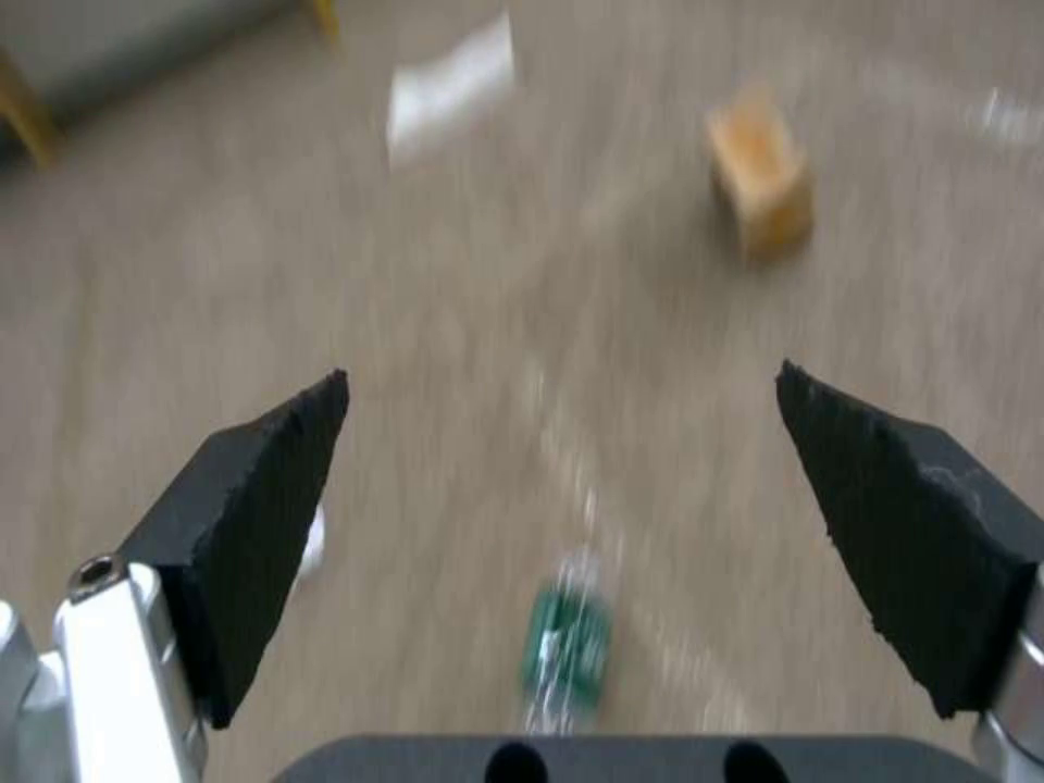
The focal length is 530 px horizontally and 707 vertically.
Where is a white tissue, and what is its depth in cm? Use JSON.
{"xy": [452, 87], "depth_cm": 89.6}
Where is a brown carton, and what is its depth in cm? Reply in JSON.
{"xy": [762, 185], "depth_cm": 54.2}
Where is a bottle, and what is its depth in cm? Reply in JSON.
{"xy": [567, 647], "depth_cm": 37.7}
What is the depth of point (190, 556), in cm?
7.1
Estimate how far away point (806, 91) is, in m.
0.691
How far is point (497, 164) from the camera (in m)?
0.762
